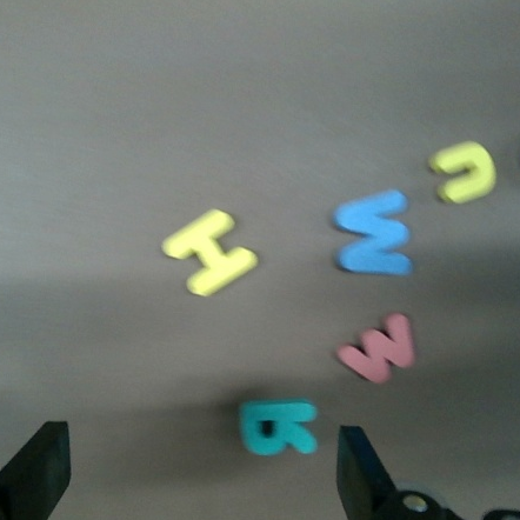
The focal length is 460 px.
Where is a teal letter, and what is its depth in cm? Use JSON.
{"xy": [277, 427], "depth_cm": 21.2}
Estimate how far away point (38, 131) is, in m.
0.205
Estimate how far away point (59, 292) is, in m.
0.211
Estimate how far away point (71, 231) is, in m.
0.209
